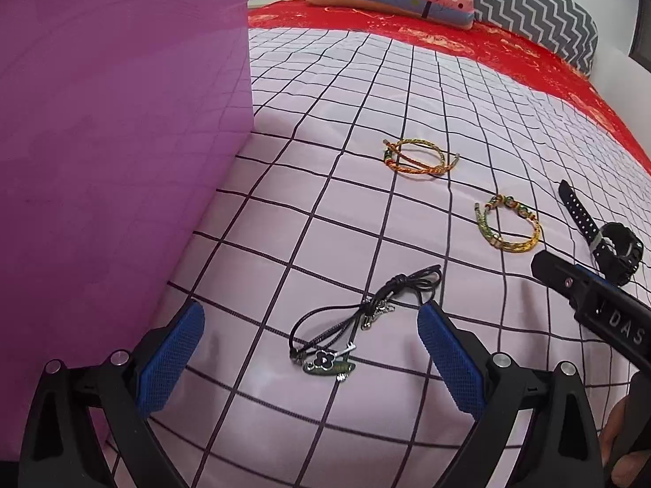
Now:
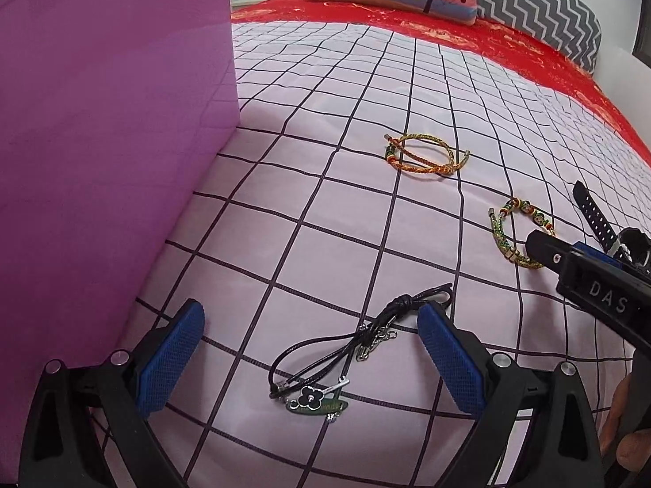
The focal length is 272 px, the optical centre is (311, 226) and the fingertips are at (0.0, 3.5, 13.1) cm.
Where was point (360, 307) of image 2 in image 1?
[363, 285]
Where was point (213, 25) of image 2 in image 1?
[224, 31]
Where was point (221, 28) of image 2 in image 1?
[232, 33]
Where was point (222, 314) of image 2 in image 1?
[247, 290]
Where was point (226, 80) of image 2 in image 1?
[239, 87]
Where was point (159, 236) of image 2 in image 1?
[187, 227]
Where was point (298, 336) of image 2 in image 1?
[312, 306]
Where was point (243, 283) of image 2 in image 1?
[265, 265]
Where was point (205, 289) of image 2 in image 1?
[231, 270]
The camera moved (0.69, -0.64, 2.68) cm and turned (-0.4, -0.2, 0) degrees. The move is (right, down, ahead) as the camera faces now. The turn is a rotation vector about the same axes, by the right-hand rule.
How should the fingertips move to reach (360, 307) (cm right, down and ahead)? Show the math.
Match in image 1: (363, 285)
Lens distortion: small
With the camera's turn undone = (363, 285) rotated by (0.4, 0.2, 0) degrees = (364, 283)
Shift in y = 283 − 307 = -24 px
Pixels from centre = 283 − 226 = 57 px
Depth = (focal length × move down − pixels from centre × move ahead) / shift = (272 × (-0.64) − 57 × 2.68) / (-24) = (-174.08 − 152.76) / (-24) = -326.84 / (-24) = 13.6 cm
Right of the camera ≈ 2.5 cm
Down from the camera ≈ 4.2 cm
From the fingertips = (right, down, depth) − fingertips = (2.5, 4.2, 13.6) − (0.0, 3.5, 13.1) = (2.5, 0.7, 0.5) cm
Would closing now pinch that exact spot? maybe
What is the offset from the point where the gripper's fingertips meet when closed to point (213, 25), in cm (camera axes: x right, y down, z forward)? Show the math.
Match in image 1: (224, 31)
Lens distortion: too large to triangulate
Depth ≈ 12.0 cm
Right of the camera ≈ -5.8 cm
Down from the camera ≈ -11.8 cm
From the fingertips = (right, down, depth) − fingertips = (-5.8, -11.8, 12.0) − (0.0, 3.5, 13.1) = (-5.8, -15.3, -1.1) cm
Would closing now pinch that exact spot? no
